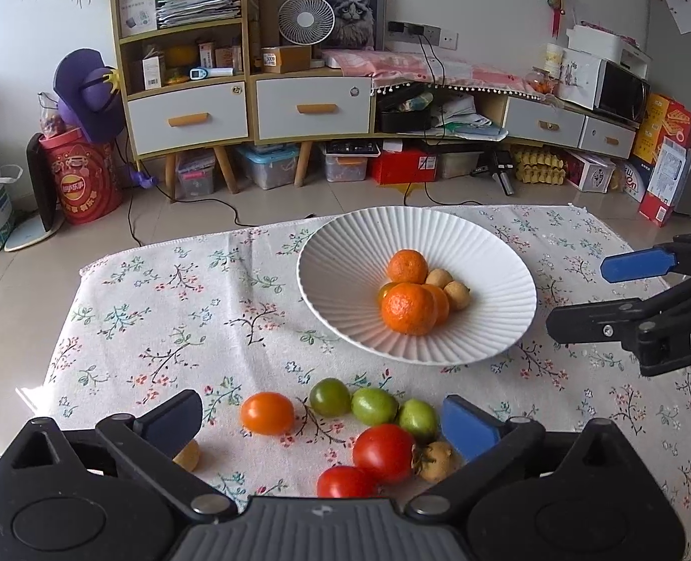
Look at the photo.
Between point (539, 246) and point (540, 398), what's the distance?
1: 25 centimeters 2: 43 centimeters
1
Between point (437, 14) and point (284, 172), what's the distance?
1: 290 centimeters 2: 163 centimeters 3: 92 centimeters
3
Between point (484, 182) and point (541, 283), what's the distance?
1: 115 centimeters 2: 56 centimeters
1
